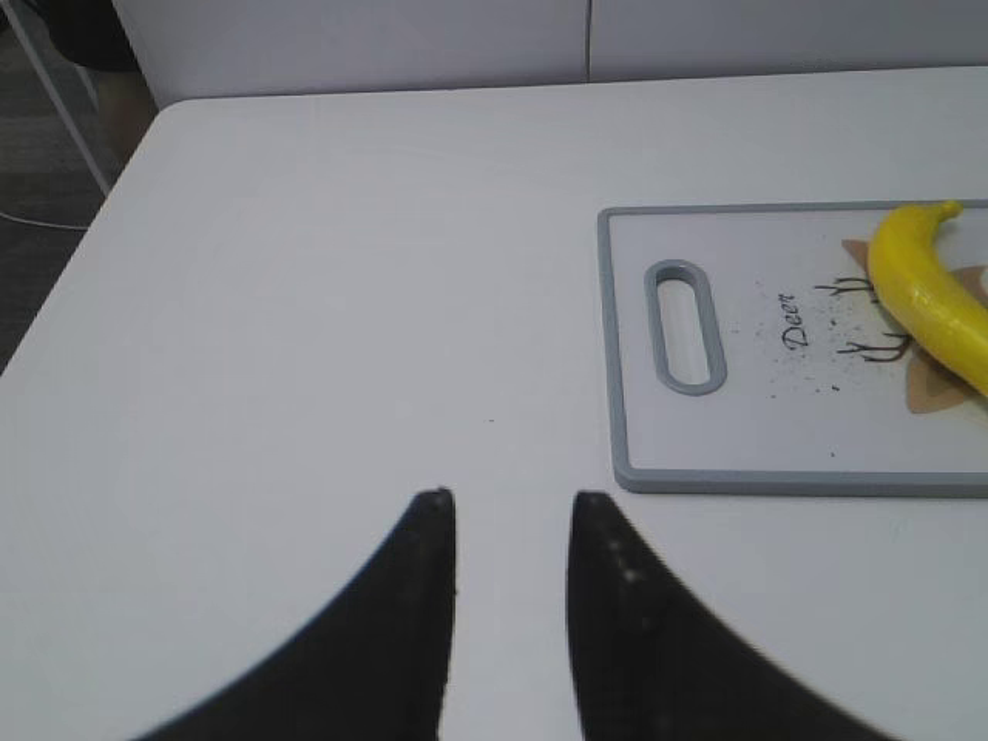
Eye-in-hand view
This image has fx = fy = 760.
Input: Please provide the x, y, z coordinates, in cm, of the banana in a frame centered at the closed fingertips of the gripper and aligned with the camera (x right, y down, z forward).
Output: (23.5, -6.3, 30.9)
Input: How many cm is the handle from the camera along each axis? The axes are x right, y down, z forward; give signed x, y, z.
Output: (10.8, -5.0, 49.2)
